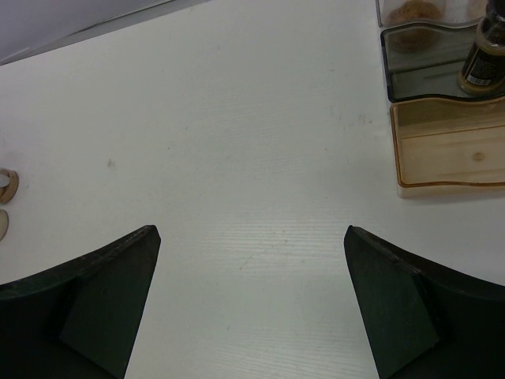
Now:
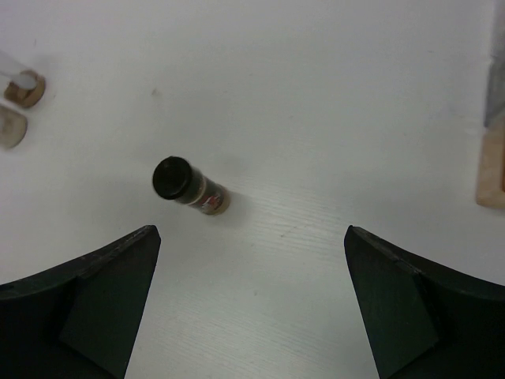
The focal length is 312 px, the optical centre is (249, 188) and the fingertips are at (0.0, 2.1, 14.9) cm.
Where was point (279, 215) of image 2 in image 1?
[234, 249]
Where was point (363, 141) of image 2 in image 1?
[292, 164]
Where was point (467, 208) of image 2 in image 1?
[393, 203]
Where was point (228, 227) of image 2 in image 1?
[193, 271]
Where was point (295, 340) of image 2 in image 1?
[271, 365]
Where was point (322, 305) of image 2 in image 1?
[288, 327]
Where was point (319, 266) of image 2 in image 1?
[277, 289]
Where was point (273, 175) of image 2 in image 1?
[222, 214]
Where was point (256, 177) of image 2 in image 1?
[208, 219]
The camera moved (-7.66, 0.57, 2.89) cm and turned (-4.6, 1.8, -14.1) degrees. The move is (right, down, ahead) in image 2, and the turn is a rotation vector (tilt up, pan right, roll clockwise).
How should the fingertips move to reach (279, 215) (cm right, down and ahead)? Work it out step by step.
Same point in image 1: (234, 249)
Lens distortion: small
Corrected for the turn = (234, 249) rotated by (4.6, -1.8, 14.1) degrees = (213, 217)
Shift in x = 213 - 279 = -66 px
Pixels from centre = 213 - 249 = -36 px
Depth = (focal length · move right - pixels from centre · move ahead) / shift = (312 · (-7.66) - (-36) · 2.89) / (-66) = (-2389.92 - (-104.04)) / (-66) = -2285.88 / (-66) = 34.6 cm
Right of the camera = (x - centre x) · depth / focal length = (279 - 249) · 34.6 / 312 = 3.3 cm
Down from the camera = (y - centre y) · depth / focal length = (215 - 188) · 34.6 / 312 = 3.0 cm
Offset = (right, down, depth) - fingertips = (3.3, 3.0, 34.6) - (0.0, 2.1, 14.9) = (3.3, 0.9, 19.7) cm
Between the fingers? no
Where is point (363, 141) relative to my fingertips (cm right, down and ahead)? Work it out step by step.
Same point in image 1: (292, 164)
Lens distortion: small
Corrected for the turn = (292, 164) rotated by (4.6, -1.8, 14.1) degrees = (290, 149)
Shift in x = 290 - 363 = -73 px
Pixels from centre = 290 - 249 = 41 px
Depth = (focal length · move right - pixels from centre · move ahead) / shift = (312 · (-7.66) - 41 · 2.89) / (-73) = (-2389.92 - 118.49) / (-73) = -2508.41 / (-73) = 34.4 cm
Right of the camera = (x - centre x) · depth / focal length = (363 - 249) · 34.4 / 312 = 12.6 cm
Down from the camera = (y - centre y) · depth / focal length = (141 - 188) · 34.4 / 312 = -5.2 cm
Offset = (right, down, depth) - fingertips = (12.6, -5.2, 34.4) - (0.0, 2.1, 14.9) = (12.6, -7.3, 19.5) cm
Between the fingers? no
